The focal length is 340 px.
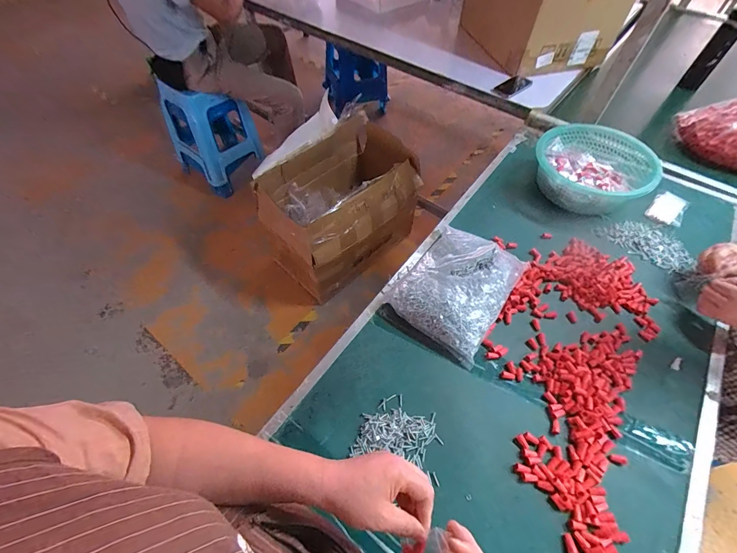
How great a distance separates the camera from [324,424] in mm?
572

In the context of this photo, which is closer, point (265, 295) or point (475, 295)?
point (475, 295)

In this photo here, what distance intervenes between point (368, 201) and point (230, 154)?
3.350 ft

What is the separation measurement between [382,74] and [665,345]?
2.146 meters

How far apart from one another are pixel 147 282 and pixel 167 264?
12.2 centimetres

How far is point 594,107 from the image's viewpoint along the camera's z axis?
960mm

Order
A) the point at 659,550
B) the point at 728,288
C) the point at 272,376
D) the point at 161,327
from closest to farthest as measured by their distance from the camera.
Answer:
the point at 659,550 → the point at 728,288 → the point at 272,376 → the point at 161,327

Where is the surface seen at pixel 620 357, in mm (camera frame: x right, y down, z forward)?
(473, 151, 636)

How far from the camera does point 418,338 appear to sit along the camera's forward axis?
660 mm

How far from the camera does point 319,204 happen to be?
153.5 cm

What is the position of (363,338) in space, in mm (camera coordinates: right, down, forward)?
(-10, 121, 659)

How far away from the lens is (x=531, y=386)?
61.1 centimetres

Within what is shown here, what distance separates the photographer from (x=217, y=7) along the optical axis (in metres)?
1.345

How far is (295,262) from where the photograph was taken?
4.509 ft

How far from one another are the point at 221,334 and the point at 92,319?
0.563 metres

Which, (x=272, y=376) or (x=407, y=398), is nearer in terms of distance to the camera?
(x=407, y=398)

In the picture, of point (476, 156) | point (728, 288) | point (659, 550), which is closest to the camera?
point (659, 550)

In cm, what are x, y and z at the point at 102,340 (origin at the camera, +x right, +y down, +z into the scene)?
(-114.4, 27.4, 145.9)

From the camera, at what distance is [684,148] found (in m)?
1.043

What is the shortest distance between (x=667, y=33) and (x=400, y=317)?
2182 mm

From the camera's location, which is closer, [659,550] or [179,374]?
[659,550]

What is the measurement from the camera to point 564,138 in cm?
91.5

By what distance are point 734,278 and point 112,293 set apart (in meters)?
2.125
